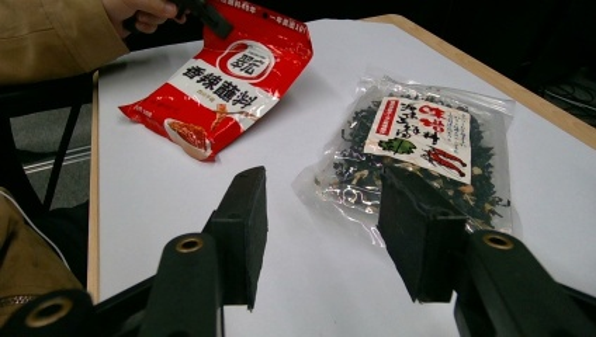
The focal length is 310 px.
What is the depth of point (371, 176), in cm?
27.4
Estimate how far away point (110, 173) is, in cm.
31.3
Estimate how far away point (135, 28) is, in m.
0.40
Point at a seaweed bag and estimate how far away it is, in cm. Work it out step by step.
Position in the image: (429, 129)
Opposite edges: (321, 160), (508, 164)
Span in pixels = √((508 - 321)² + (164 - 160)²) = 187 px
Real span ≈ 18.5 cm
Distance from the camera = focal length × real span / span in pixels = 310 × 18.5 / 187 = 30.7 cm
